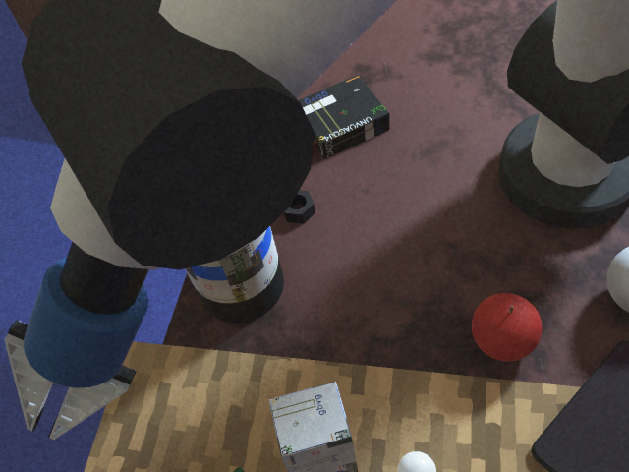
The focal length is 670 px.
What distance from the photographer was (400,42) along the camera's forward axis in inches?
34.36

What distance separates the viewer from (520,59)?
1.990ft

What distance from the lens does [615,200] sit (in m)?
0.658

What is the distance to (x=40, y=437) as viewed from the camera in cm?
151.2

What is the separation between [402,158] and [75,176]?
1.595 feet

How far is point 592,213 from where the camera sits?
2.163ft

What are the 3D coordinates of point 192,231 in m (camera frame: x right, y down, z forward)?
(-0.059, -0.002, 0.322)

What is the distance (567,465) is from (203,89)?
444mm

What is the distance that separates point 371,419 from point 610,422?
199mm

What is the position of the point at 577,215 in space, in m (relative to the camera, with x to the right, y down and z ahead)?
(0.258, -0.020, 0.662)

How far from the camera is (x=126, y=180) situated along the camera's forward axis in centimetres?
27.7

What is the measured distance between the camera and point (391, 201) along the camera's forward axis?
0.729 m

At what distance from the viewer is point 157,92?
27.4cm

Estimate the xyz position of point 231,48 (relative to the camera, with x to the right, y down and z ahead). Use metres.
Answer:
(-0.037, -0.084, 0.300)

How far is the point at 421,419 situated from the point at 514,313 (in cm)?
12.3

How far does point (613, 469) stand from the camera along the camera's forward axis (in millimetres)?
541
